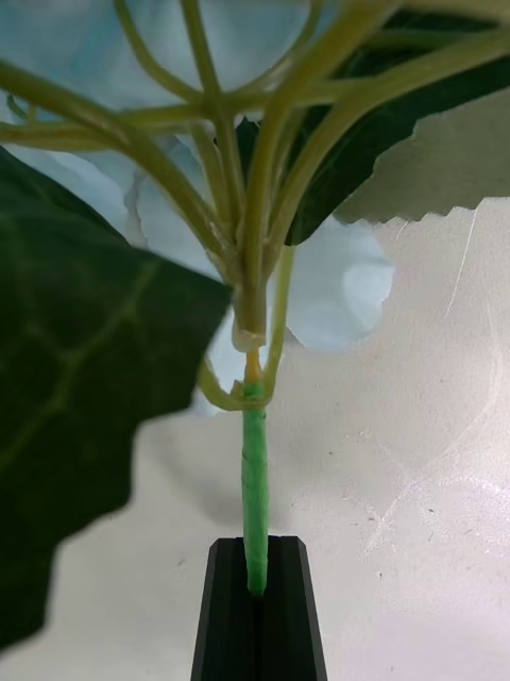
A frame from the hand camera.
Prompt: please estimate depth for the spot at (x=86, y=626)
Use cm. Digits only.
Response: 12.6

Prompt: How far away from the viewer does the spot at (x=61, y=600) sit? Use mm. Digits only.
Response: 125

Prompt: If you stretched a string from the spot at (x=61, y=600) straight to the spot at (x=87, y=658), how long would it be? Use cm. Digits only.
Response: 2.2

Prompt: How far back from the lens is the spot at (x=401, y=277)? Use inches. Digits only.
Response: 3.6

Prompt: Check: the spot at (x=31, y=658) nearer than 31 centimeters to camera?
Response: yes

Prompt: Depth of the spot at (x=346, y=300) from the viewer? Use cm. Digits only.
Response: 9.5

